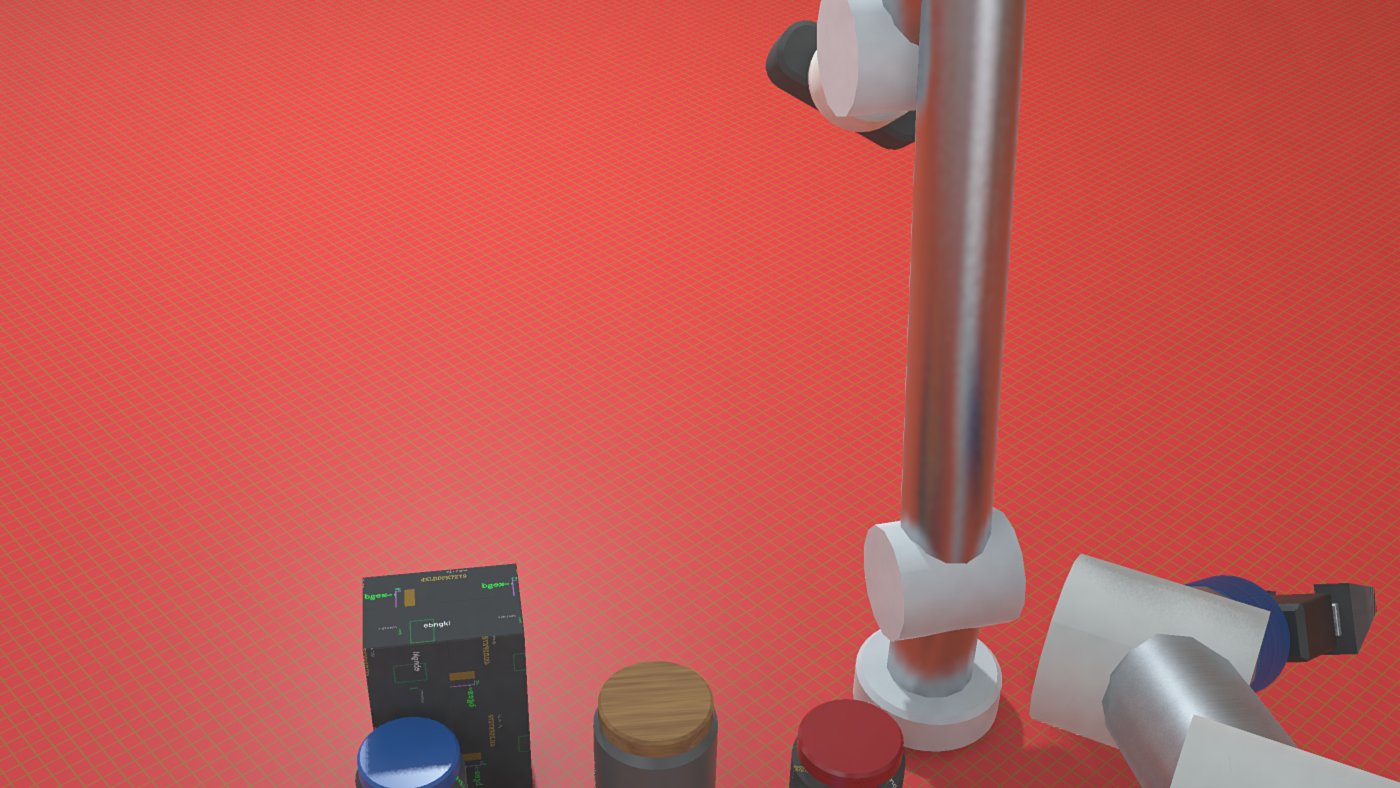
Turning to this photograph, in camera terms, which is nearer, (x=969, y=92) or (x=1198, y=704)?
(x=1198, y=704)

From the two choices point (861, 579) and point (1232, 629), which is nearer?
point (1232, 629)

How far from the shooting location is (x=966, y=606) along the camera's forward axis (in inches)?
43.44

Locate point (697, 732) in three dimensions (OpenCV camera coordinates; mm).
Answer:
(-2, 209, 1009)

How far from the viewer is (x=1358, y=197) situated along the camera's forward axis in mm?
1869

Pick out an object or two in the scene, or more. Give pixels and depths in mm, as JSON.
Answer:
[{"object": "jar", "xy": [655, 729], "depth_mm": 1008}]

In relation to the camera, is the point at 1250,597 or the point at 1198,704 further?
the point at 1250,597

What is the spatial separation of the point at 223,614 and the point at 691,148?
2.899 ft

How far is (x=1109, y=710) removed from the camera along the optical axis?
851mm

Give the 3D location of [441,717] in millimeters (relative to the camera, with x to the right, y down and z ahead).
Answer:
(-167, 209, 1057)

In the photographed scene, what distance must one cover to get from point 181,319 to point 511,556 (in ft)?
1.621

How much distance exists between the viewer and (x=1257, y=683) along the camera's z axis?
3.095ft

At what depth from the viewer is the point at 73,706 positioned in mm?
1185

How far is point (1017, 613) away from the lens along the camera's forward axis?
44.20 inches

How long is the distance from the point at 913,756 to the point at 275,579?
0.520 metres

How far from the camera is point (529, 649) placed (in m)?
1.243

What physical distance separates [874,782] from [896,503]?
42.7 centimetres

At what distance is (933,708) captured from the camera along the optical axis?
1.155 m
